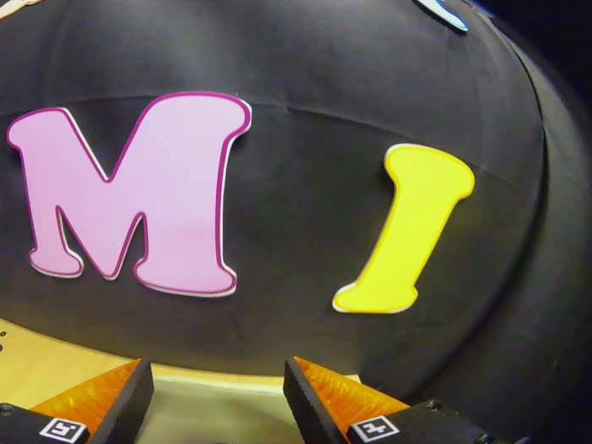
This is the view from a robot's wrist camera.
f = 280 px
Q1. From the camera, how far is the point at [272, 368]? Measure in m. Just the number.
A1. 0.47

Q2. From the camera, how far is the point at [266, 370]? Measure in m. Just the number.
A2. 0.47

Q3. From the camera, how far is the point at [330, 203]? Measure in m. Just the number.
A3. 0.33

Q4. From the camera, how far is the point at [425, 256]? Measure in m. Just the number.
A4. 0.38

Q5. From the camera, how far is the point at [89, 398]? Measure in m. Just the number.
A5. 0.06

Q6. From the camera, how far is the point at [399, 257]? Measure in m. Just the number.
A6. 0.37

